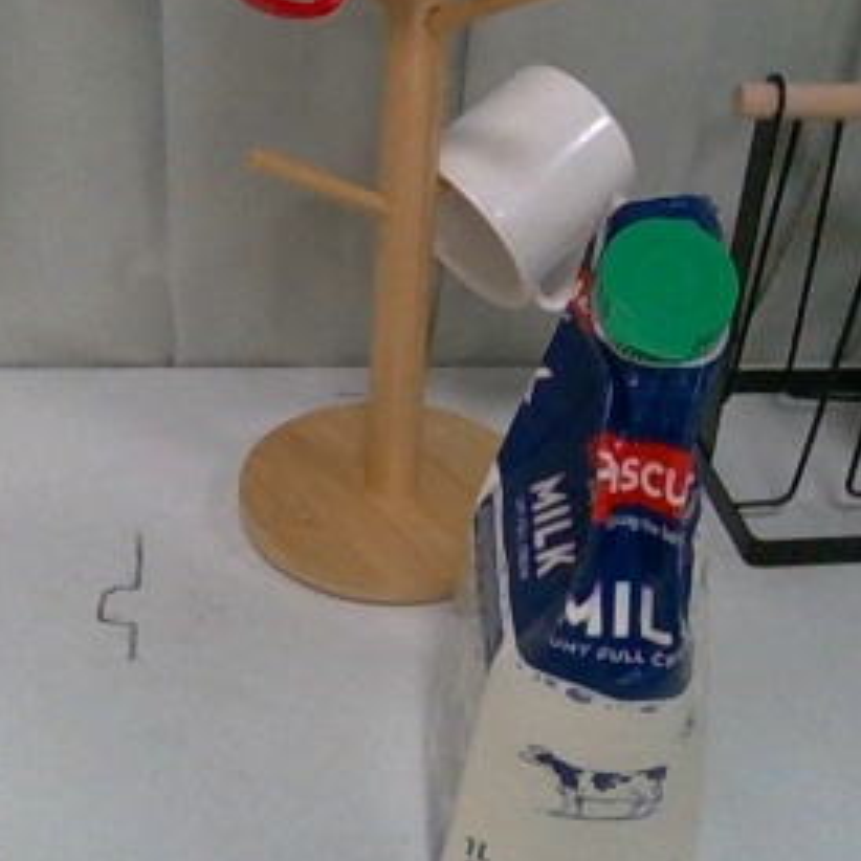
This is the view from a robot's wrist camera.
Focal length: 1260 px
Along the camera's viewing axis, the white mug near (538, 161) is 17.7 inches out.
